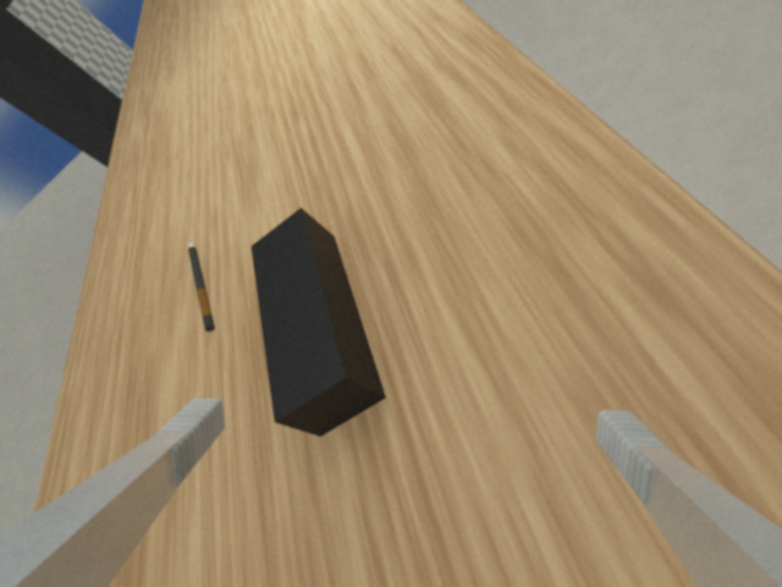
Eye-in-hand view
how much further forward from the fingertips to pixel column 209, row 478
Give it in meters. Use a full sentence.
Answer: The gripper's remaining advance to be level with pixel column 209, row 478 is 0.152 m.
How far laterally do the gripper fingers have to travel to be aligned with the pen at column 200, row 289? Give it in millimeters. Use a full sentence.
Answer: Measured sideways from the fingers, the position of the pen at column 200, row 289 is 188 mm left.
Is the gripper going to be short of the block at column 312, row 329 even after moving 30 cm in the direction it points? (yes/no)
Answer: no
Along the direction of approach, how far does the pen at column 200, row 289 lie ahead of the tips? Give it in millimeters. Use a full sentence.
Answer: Only counting the approach direction, the pen at column 200, row 289 is forward of the fingertip plane by 276 mm.
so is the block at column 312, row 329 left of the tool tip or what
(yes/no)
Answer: yes
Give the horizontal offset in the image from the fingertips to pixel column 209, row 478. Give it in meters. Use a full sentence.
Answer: Taken left-right from the claw, pixel column 209, row 478 is located 0.134 m left.
